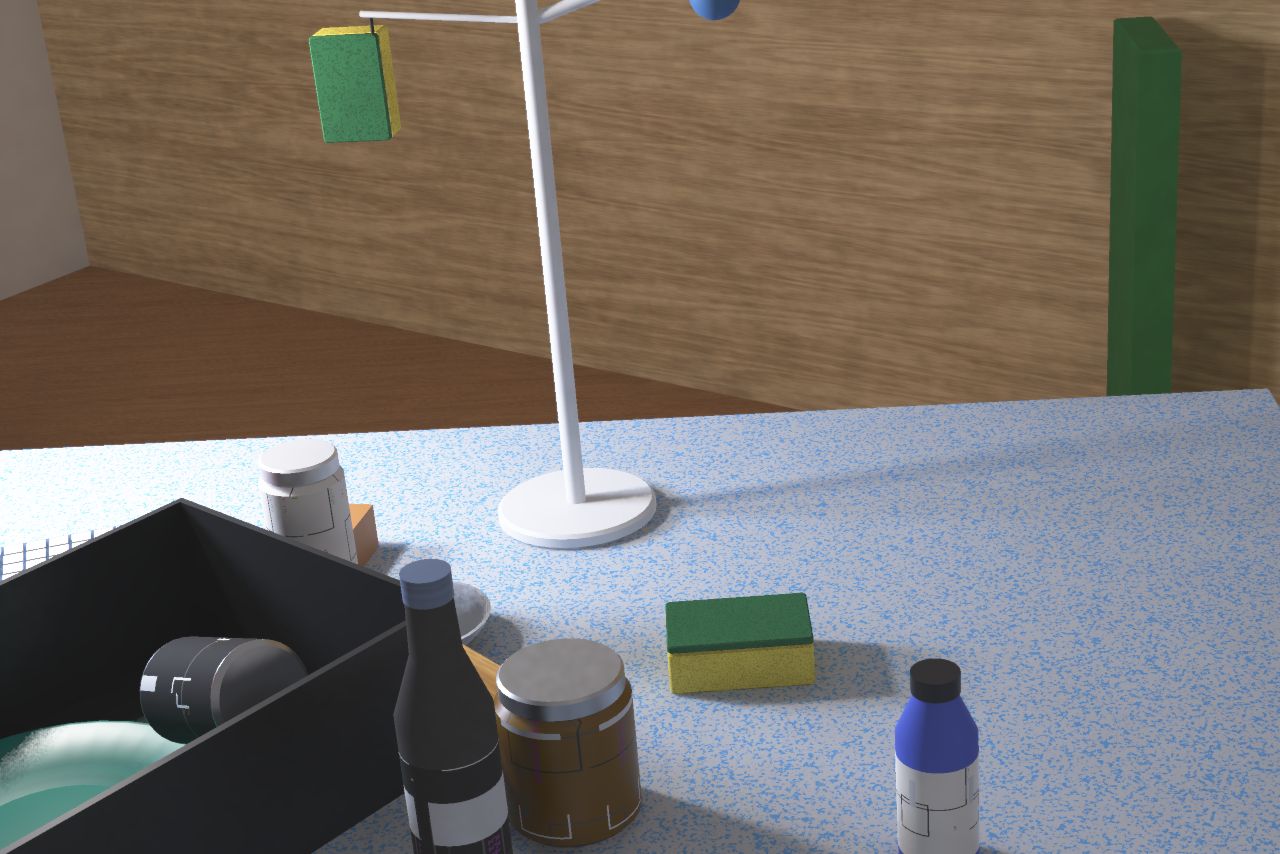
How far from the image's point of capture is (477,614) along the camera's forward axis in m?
1.532

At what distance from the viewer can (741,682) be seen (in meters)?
1.425

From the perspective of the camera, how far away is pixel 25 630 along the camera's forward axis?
4.703ft

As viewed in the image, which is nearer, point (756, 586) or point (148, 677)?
point (148, 677)

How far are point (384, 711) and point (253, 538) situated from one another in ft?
0.725

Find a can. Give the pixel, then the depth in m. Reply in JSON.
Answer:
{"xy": [212, 682], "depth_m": 1.271}

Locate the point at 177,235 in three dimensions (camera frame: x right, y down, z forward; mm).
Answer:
(-1157, -479, 4939)

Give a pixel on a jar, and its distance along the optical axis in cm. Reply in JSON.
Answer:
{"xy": [567, 742], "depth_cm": 123.1}

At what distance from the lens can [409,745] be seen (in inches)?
45.54

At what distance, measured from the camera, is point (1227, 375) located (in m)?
3.385

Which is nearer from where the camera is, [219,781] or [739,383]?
[219,781]

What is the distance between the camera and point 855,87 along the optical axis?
3611 millimetres

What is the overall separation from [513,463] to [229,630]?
0.374 meters

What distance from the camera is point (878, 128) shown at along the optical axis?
3.614 metres

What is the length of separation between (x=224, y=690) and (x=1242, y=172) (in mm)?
2402

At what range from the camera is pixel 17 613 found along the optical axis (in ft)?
4.676

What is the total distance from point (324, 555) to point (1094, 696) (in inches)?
21.81

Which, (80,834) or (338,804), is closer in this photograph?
(80,834)

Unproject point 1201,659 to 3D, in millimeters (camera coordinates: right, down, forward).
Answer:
(404, 167, 1419)
